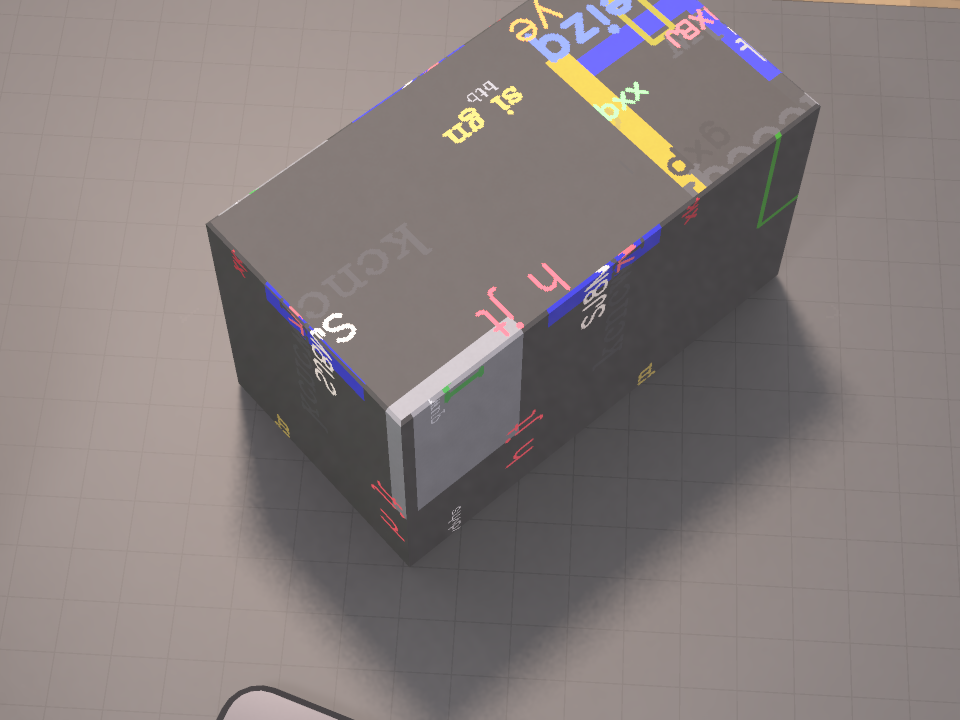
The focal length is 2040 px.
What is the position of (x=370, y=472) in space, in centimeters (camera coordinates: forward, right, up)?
(46.4, -2.5, -2.6)

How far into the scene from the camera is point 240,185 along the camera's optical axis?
1.778ft

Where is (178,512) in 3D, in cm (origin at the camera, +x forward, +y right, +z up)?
(49.6, -7.3, -3.7)

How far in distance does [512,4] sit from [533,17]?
3.90 inches

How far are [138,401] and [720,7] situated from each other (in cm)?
19.8

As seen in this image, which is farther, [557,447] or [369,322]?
[557,447]

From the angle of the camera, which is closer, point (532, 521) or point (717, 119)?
point (717, 119)

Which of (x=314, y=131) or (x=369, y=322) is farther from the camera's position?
(x=314, y=131)

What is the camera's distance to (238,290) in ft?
1.507

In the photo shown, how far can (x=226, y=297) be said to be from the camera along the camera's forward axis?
1.546ft

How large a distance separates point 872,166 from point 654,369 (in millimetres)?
88

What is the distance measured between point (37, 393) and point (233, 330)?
0.061 metres

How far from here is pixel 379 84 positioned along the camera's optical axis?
1.831 feet

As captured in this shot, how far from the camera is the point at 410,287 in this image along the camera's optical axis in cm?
43.9

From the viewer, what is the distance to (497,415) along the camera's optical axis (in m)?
0.458

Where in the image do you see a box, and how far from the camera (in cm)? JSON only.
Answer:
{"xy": [509, 249], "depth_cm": 44.4}

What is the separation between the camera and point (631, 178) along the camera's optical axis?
453 mm

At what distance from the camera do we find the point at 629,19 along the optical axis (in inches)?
18.69
